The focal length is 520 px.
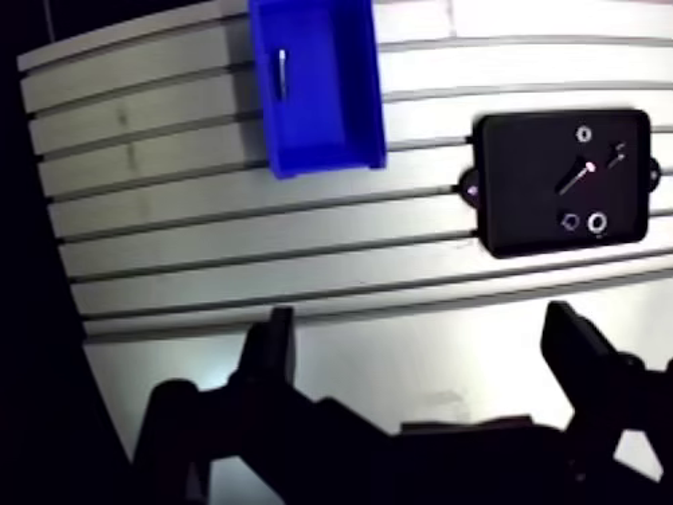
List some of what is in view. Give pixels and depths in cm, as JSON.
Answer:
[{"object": "smaller screw", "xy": [617, 152], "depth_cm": 49.2}, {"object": "blue bin", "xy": [327, 152], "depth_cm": 49.0}, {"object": "black tray", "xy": [517, 202], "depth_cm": 51.8}, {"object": "slotted table", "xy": [235, 242], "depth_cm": 54.1}, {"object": "washer", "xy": [585, 133], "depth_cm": 49.3}, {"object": "silver bolt", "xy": [574, 176], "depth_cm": 50.0}]

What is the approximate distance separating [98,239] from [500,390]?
0.51m

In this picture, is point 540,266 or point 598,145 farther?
point 540,266

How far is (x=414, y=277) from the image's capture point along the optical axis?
551 millimetres

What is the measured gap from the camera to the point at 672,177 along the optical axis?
0.51 m

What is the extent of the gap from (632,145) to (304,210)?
1.213 ft

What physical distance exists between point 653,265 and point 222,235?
51.0 centimetres

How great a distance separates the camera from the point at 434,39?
47.2 cm

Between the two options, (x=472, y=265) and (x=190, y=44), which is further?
(x=472, y=265)

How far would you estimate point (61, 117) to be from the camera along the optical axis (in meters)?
0.49

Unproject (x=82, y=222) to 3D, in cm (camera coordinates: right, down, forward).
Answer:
(-28.8, -3.5, 53.5)

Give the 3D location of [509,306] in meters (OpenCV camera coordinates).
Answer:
(0.194, 0.061, 0.554)

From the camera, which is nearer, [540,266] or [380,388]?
[540,266]

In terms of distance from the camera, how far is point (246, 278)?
1.820 ft

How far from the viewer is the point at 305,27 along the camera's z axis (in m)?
0.47

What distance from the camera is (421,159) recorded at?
51.1cm

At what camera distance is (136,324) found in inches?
22.70

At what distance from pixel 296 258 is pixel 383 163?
152 millimetres
